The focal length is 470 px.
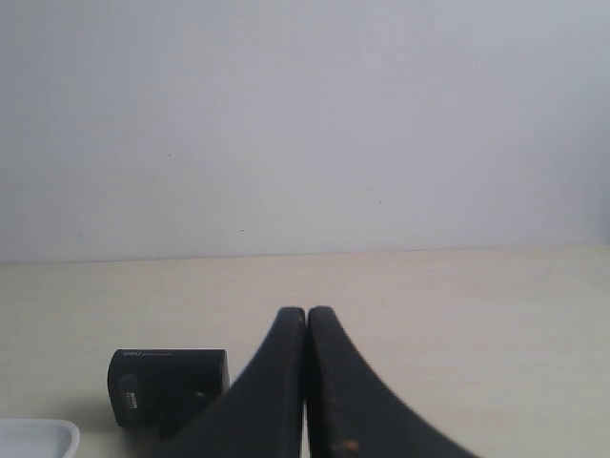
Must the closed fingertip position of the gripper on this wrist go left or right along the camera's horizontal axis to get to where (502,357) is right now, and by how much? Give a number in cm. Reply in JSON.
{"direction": "right", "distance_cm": 19.8}

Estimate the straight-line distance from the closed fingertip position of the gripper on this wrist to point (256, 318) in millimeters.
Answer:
453

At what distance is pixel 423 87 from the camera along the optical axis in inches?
24.35

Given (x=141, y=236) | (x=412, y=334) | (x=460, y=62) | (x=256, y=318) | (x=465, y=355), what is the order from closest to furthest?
(x=465, y=355) → (x=412, y=334) → (x=256, y=318) → (x=460, y=62) → (x=141, y=236)

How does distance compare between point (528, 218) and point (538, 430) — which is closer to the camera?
point (538, 430)

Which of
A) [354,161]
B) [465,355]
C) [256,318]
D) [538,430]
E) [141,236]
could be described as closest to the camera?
[538,430]

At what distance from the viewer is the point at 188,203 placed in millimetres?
692

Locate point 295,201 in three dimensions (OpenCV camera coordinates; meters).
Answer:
(-0.011, -0.012, 0.686)

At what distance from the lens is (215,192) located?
0.684 metres

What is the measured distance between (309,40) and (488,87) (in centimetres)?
24.1

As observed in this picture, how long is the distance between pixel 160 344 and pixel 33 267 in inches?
12.82

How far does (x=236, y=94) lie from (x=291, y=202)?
6.68 inches

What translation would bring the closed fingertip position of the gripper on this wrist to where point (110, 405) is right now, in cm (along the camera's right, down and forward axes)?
(-17.9, 14.6, 31.5)

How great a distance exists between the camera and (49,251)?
728 millimetres

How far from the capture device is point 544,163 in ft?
2.140

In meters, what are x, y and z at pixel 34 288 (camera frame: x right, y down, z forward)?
(-0.372, 0.108, 0.656)

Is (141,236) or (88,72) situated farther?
(141,236)

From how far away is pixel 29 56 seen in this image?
0.619 m

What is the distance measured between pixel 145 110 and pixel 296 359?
24.17 inches

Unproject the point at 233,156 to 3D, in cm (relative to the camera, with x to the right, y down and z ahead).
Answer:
(-9.8, -7.6, 66.2)

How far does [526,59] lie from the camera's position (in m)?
0.602

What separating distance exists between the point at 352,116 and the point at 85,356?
43.1cm

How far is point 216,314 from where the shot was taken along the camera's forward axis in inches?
22.44

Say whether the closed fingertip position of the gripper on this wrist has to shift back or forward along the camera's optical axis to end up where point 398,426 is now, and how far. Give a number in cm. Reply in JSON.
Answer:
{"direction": "back", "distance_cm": 5.1}

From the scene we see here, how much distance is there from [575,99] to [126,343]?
2.067 feet

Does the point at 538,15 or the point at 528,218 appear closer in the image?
the point at 538,15

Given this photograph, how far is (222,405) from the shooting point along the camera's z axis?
2.92 inches
